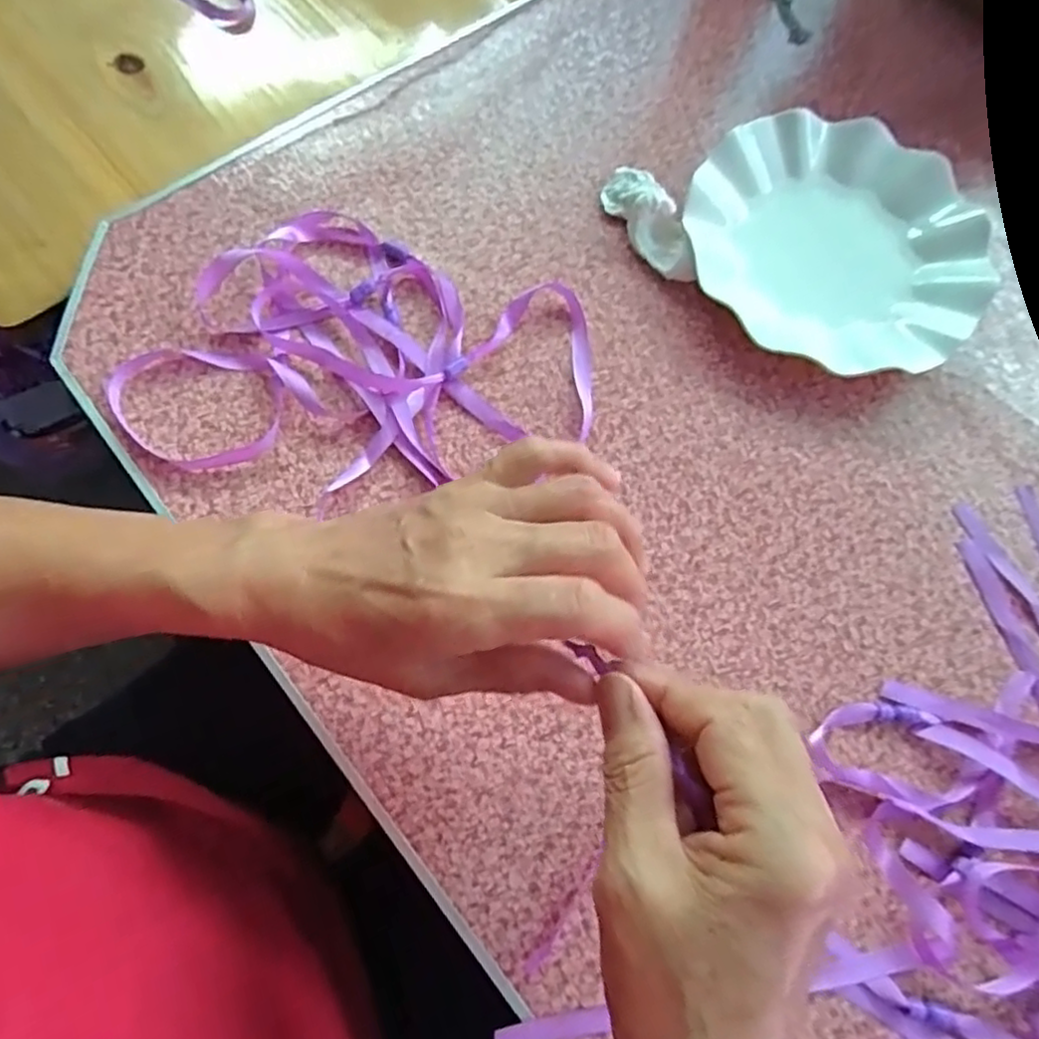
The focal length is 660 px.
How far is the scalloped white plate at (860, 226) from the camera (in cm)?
41.2
